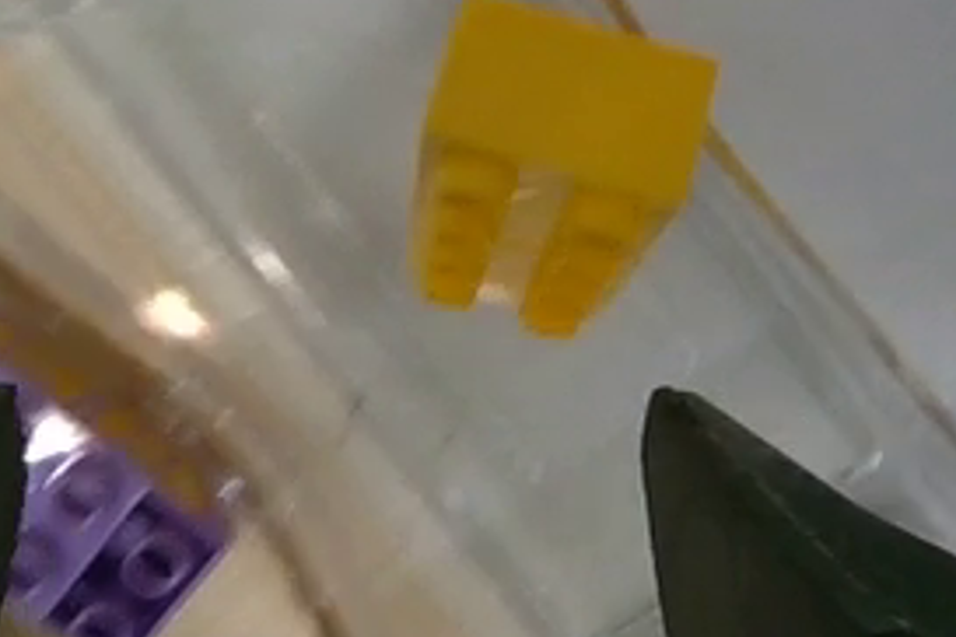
(1) Does the yellow lego near (x=565, y=131) measure wider than 70 mm across? True or false?
Solution: false
